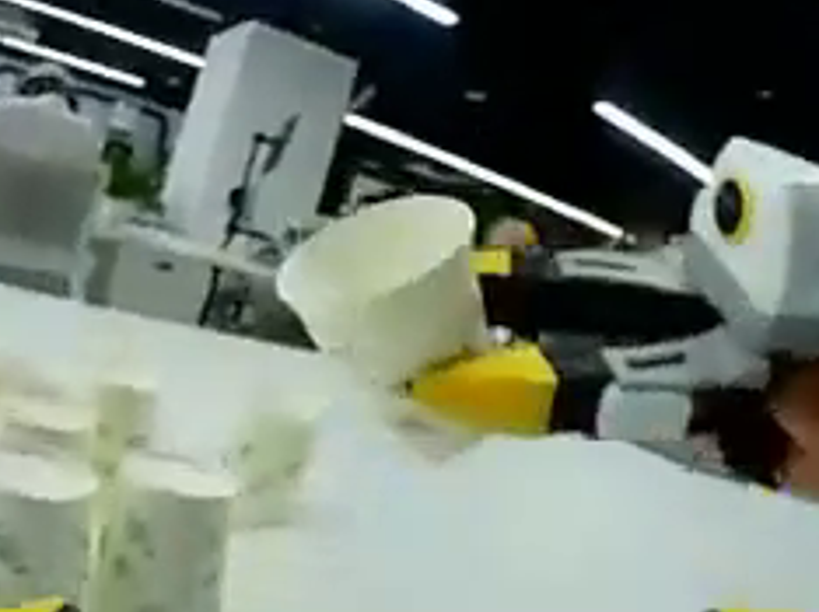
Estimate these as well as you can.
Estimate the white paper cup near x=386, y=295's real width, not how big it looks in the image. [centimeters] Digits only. 6.0
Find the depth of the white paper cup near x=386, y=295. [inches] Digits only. 9.6
